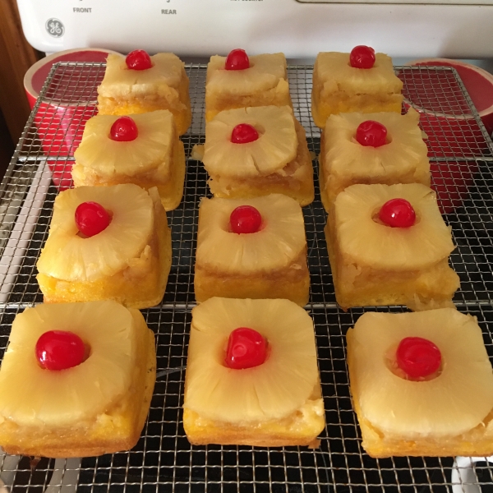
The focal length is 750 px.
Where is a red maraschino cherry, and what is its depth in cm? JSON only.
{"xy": [59, 350], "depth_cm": 37.9}
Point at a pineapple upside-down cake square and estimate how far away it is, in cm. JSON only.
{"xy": [252, 375], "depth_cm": 38.3}
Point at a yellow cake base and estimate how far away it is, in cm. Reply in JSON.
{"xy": [260, 430], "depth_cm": 38.7}
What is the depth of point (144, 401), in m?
0.42
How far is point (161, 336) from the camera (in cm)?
45.7
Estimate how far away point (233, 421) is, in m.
0.38
